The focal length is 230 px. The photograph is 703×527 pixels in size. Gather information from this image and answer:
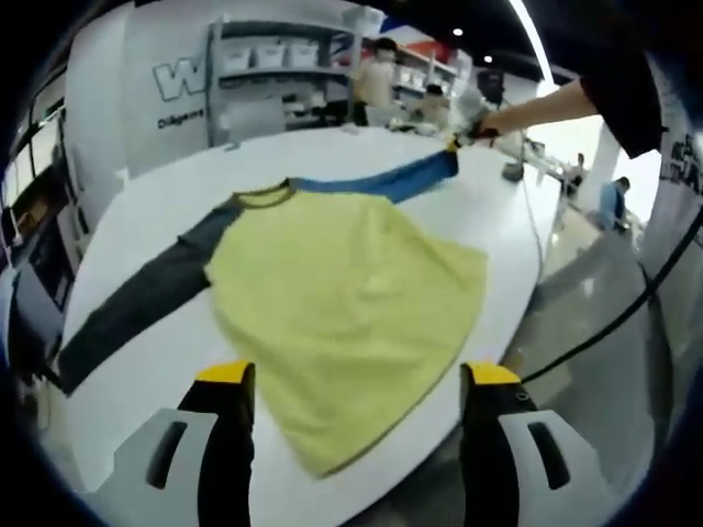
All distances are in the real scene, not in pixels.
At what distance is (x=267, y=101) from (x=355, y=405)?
6.954ft

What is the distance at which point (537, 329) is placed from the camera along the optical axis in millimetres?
239

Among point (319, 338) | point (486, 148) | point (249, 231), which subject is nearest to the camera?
point (319, 338)

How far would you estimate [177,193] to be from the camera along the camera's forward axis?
45.2 centimetres

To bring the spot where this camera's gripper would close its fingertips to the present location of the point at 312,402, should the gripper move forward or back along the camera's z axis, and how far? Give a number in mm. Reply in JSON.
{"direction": "forward", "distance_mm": 42}

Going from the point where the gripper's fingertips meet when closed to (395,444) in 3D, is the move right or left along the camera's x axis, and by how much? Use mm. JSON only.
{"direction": "right", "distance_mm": 34}

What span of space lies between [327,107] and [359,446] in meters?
2.87

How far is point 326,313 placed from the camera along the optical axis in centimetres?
23.6

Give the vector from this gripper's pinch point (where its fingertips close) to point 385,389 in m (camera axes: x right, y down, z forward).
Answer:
(0.027, 0.058, 0.057)

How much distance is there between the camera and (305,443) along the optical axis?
0.463 feet

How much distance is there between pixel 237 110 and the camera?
1.41 m

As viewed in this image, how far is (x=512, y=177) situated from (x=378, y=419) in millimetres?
985

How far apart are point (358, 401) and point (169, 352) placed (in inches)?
7.92

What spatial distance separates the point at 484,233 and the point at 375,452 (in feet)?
1.36

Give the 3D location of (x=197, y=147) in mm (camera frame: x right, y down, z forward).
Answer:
(-1784, -1300, 1921)

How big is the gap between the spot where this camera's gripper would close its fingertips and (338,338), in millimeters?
94

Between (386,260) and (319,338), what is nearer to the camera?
(319,338)

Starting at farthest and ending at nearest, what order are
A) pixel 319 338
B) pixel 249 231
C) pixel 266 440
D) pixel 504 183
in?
pixel 504 183 → pixel 249 231 → pixel 319 338 → pixel 266 440

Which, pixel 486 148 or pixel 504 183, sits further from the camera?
pixel 486 148

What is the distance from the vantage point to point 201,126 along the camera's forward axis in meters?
1.82

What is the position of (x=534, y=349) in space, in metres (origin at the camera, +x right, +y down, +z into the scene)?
(0.222, 0.107, 0.216)

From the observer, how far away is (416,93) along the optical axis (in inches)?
111.71

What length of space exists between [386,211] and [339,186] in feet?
0.47

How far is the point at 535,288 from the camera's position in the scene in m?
0.30

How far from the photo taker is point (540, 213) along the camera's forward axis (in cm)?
56.5

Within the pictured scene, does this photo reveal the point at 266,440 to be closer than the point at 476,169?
Yes

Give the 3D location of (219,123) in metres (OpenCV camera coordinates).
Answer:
(-1.221, -1.245, 1.529)
